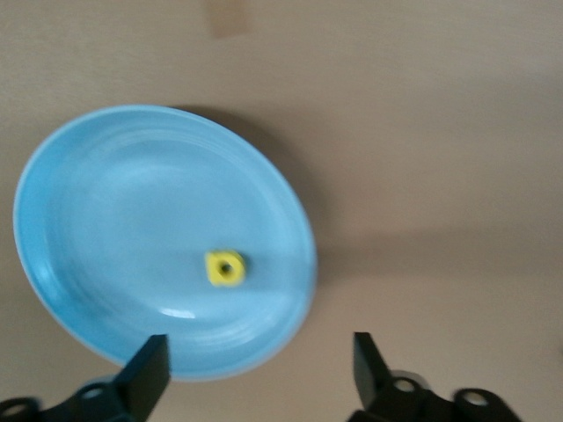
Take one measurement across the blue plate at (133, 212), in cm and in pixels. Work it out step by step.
Physical size: about 19.7 cm
Edges: (14, 202), (314, 280)
Size in pixels = sqrt((314 - 14)^2 + (280 - 202)^2) = 310 px
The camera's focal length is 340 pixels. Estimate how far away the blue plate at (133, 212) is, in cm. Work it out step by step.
Distance from the camera = focal length * physical size / size in pixels = 340 * 19.7 / 310 = 21.6 cm
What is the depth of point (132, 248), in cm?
24.6
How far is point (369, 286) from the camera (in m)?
0.246
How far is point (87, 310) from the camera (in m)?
0.257
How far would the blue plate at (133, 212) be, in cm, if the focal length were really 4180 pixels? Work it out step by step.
Distance from the camera = focal length * physical size / size in pixels = 4180 * 19.7 / 310 = 265.6 cm
